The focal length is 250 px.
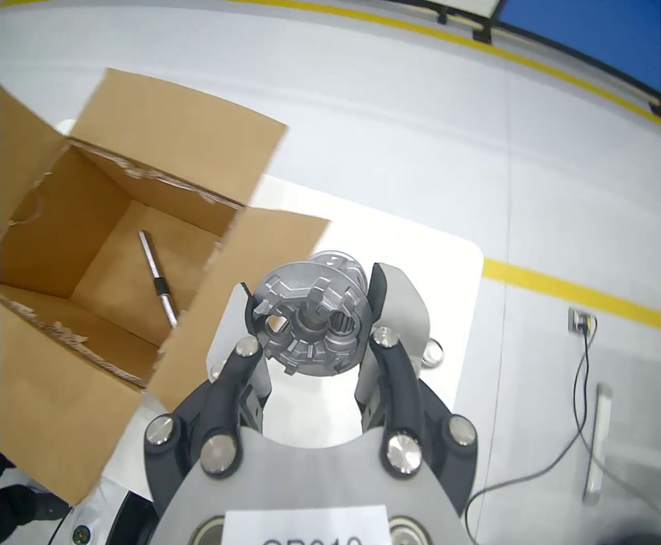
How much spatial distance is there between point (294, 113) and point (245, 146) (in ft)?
4.050

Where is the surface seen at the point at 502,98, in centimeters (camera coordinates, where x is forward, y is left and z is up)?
(139.0, -112.3, 107.3)

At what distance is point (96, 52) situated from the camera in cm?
146.0

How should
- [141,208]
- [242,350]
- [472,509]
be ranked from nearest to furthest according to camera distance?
[242,350] < [141,208] < [472,509]

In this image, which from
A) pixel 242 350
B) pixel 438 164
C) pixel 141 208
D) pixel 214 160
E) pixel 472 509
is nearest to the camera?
pixel 242 350

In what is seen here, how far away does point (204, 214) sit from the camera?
14.99 inches

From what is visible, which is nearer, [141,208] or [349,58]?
[141,208]

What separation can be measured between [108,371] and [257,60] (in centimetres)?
183.5

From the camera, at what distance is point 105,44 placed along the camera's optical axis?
1.483 m

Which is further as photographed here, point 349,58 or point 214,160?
point 349,58

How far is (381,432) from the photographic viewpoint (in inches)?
2.55

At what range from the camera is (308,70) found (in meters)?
1.415

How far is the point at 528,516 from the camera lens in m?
0.807

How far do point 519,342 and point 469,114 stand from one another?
1.255 meters

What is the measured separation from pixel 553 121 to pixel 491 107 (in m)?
0.407

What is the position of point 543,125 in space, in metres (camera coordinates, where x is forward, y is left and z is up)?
(1.344, -1.342, 0.892)

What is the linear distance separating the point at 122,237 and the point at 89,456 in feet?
1.201

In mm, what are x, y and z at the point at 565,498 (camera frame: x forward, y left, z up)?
(827, -943, -838)

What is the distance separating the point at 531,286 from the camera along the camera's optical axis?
1057 mm

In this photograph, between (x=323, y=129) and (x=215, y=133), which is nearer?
(x=215, y=133)

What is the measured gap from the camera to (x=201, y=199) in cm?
33.1

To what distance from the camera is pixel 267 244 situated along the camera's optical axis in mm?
289

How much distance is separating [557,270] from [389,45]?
1643mm
